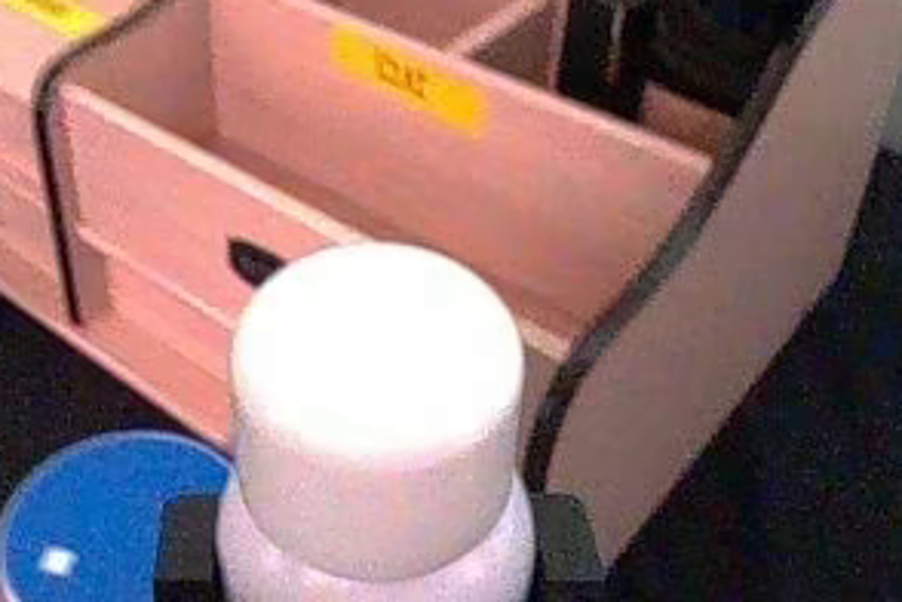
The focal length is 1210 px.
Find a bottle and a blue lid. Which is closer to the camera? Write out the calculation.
Bottle: pixel (375, 542), depth ≈ 13.3 cm
Blue lid: pixel (75, 542), depth ≈ 24.9 cm
Depths: 13.3 < 24.9
Closer: bottle
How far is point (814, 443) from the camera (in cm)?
33.6
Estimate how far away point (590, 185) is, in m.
0.290
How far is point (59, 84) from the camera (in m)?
0.325
